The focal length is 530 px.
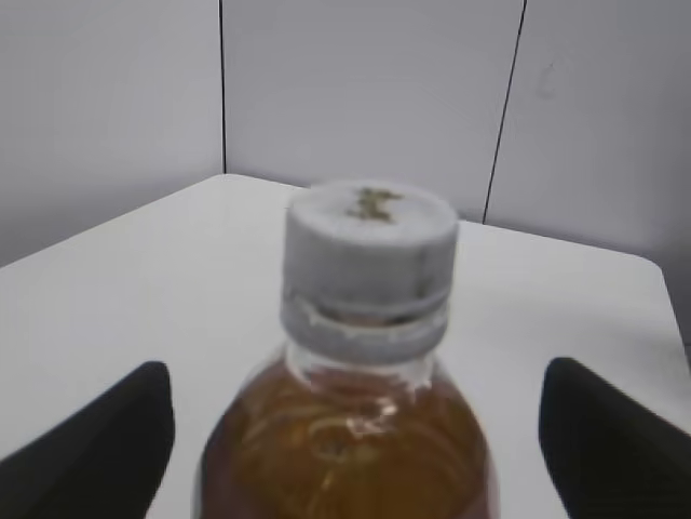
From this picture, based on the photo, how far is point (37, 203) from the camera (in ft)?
1.86

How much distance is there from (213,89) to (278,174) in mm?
141

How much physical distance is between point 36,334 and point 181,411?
0.475ft

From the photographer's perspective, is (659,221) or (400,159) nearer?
(659,221)

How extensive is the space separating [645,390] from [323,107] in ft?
1.57

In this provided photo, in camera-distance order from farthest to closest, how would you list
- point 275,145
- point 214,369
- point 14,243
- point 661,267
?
point 275,145 → point 661,267 → point 14,243 → point 214,369

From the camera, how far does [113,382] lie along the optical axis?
1.174 ft

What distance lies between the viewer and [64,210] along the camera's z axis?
0.59m

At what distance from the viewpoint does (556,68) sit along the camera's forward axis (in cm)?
58.0

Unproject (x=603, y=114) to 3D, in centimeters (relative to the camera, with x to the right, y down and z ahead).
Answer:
(27.9, -13.8, 58.0)

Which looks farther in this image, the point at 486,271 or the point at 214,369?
the point at 486,271

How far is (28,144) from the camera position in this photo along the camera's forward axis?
21.18 inches

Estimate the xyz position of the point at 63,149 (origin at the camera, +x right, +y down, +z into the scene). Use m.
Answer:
(-0.300, -0.097, 0.570)

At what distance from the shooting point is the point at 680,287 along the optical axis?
2.020 feet

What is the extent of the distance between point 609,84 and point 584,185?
112 mm

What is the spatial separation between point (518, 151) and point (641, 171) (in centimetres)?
13.0

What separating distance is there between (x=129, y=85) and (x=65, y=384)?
0.38m

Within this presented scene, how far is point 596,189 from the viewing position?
0.61 metres

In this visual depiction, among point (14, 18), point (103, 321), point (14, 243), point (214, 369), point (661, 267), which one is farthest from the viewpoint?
point (661, 267)

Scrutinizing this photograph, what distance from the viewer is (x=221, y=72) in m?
0.72

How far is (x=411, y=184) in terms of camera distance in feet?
2.26

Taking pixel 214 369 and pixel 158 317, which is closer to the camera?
pixel 214 369

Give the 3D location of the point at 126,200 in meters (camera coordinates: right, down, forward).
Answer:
(-0.270, -0.050, 0.659)
